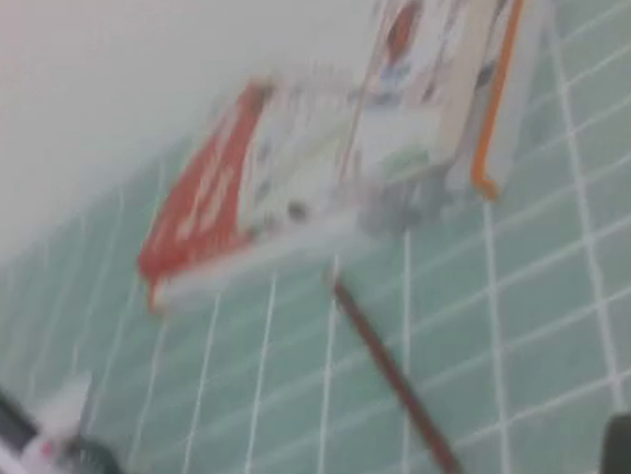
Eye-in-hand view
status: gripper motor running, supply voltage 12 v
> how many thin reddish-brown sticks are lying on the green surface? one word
one
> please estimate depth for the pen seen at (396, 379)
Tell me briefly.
I'd say 52.9cm.
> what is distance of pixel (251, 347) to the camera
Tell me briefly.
Pixel (251, 347) sits about 64.5cm away.
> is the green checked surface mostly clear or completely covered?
mostly clear
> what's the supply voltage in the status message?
12 v
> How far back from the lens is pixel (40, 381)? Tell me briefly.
About 83.6cm from the camera.
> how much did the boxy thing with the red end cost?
can't tell from the photo
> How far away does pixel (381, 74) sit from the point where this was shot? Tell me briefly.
The camera is 67.5cm from pixel (381, 74).
